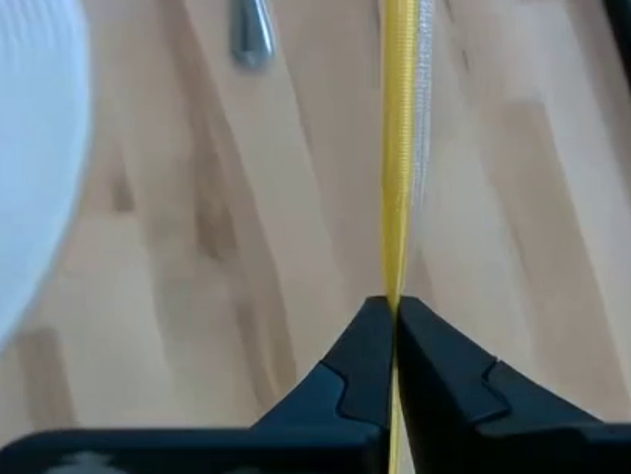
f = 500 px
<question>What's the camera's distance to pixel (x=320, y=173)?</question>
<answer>I'd estimate 25 cm.</answer>
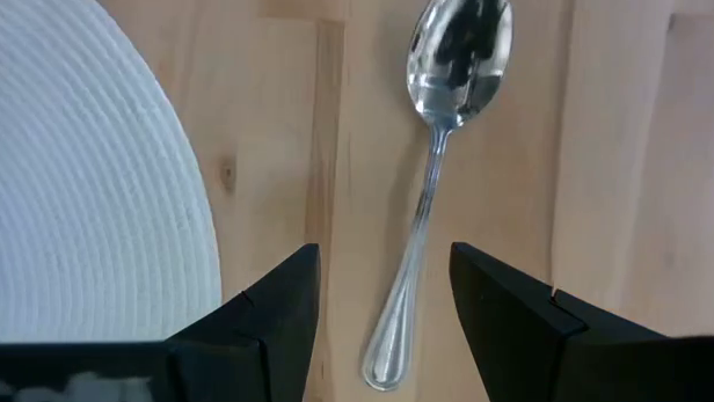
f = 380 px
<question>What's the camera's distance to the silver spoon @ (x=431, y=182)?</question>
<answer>I'd estimate 16 cm.</answer>
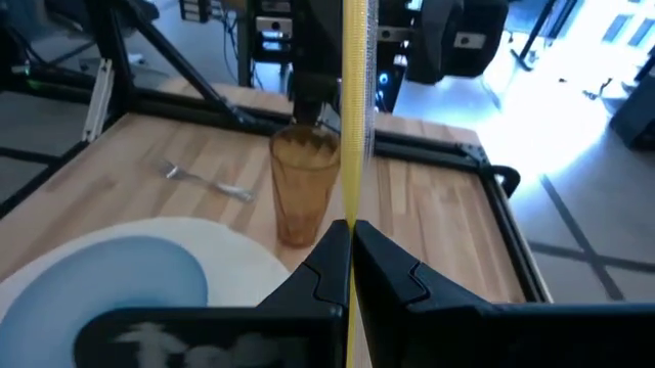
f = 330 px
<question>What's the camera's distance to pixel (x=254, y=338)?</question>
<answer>I'd estimate 3 cm.</answer>
